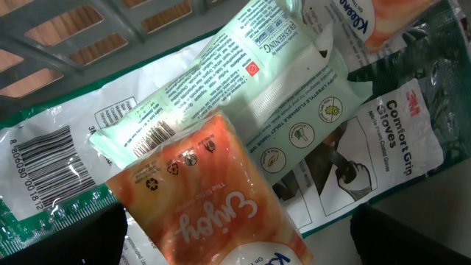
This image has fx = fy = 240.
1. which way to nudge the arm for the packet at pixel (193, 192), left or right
Left.
